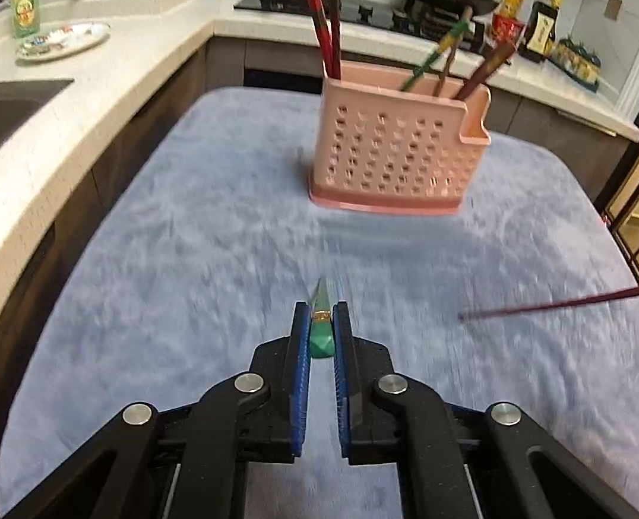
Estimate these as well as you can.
Who's farther from the camera here, the spot at pixel column 480, row 233 or the spot at pixel column 256, row 76? Tell me briefly.
The spot at pixel column 256, row 76 is the farther one.
Estimate the camera's range to the spot at pixel column 600, row 32. Tell me briefly.
Around 0.885m.
camera to the spot at pixel column 598, row 239 longer than camera to the spot at pixel column 571, row 169? True or false?
False.
At what distance from the camera does the spot at pixel column 609, row 193 appear? Tell me briefly.
About 1.006m from the camera.
what is distance of the spot at pixel column 88, row 141 to the camera
Tell me briefly.
0.324m from the camera.
